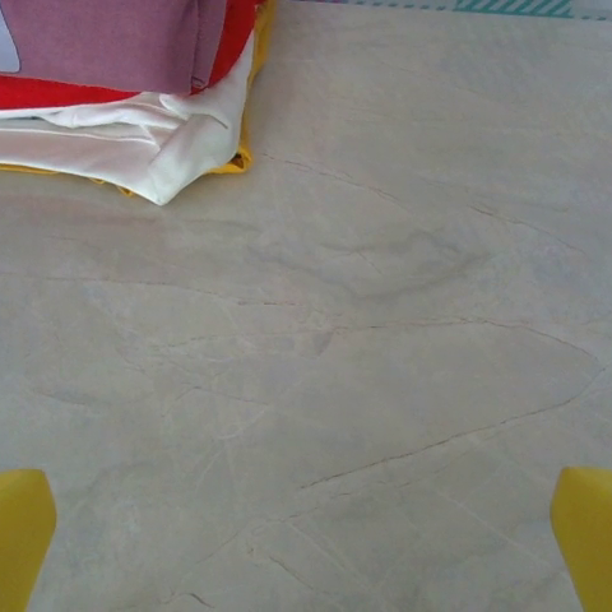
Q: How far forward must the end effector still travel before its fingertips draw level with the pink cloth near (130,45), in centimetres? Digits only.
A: 12.8
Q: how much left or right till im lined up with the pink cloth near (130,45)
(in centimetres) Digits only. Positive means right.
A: -5.9
